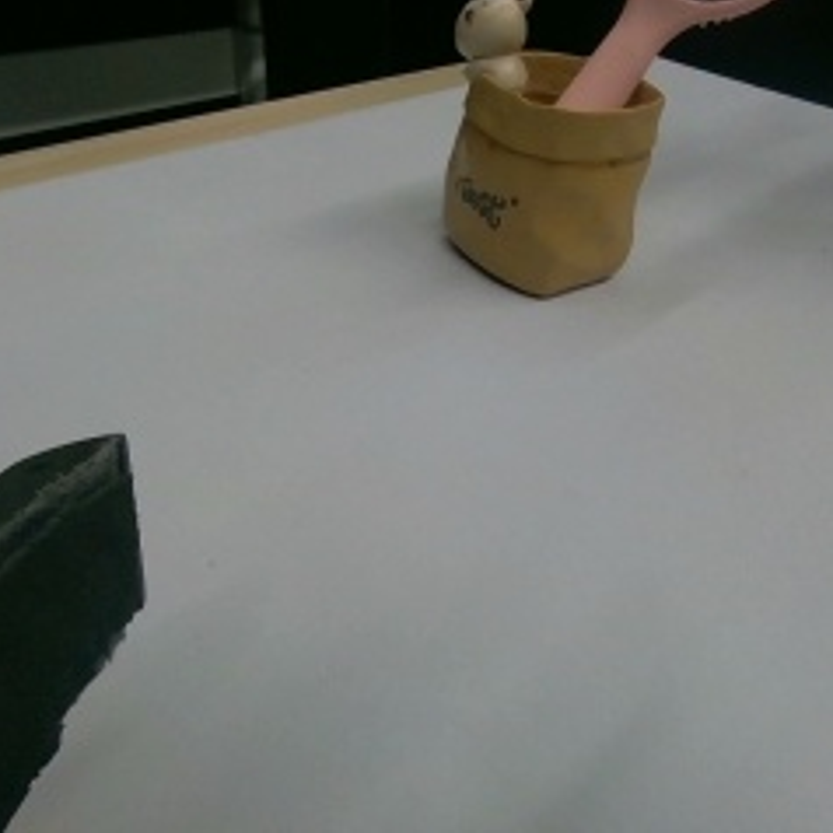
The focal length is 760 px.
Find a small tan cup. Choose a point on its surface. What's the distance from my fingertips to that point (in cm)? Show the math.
Where the fingertips would meet: at (505, 463), depth ≈ 11.4 cm
Small tan cup: at (547, 169), depth ≈ 28.1 cm
Ahead = object depth - fingertip depth = 28.1 - 11.4 = 16.7 cm
Right of the fingertips ≈ 3.0 cm
Down from the fingertips ≈ -9.8 cm
Straight-line distance = √(ahead² + right² + down²) = √(16.7² + 3.0² + (-9.8)²) = 19.6 cm
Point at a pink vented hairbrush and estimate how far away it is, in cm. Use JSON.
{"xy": [614, 85], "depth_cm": 29.8}
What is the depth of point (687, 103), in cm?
55.3
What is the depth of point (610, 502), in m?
0.230
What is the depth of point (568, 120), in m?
0.269
